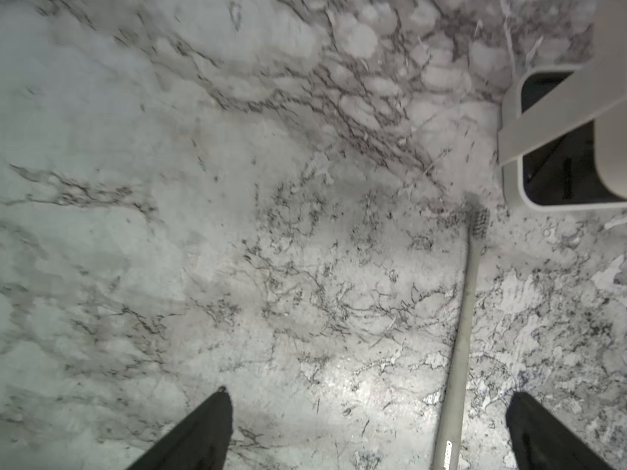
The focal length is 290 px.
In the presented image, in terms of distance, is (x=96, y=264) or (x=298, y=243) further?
(x=96, y=264)

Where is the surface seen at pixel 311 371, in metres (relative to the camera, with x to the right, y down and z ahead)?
(0.000, 0.085, 0.196)

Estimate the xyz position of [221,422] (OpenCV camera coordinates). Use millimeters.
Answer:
(-27, 53, 94)

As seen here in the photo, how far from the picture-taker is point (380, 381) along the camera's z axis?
188 millimetres

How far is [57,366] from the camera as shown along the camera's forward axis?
228 mm

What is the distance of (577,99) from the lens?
10.0 centimetres

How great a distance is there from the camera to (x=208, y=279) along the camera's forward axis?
0.208 metres

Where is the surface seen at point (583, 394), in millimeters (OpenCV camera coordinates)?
(177, 99, 163)

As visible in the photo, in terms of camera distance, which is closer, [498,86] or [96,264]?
[498,86]

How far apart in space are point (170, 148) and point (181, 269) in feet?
0.244

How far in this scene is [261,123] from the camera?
0.656 ft

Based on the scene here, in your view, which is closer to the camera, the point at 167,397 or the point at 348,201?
the point at 348,201

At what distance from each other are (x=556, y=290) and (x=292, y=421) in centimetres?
19.2

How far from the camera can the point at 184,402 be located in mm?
213

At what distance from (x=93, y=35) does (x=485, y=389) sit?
13.17 inches

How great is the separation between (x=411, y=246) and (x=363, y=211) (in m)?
0.038

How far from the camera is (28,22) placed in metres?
0.227

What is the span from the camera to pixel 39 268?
228mm

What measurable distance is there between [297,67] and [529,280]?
0.198 metres

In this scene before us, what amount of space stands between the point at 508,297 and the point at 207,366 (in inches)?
8.01

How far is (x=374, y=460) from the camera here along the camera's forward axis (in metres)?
0.190
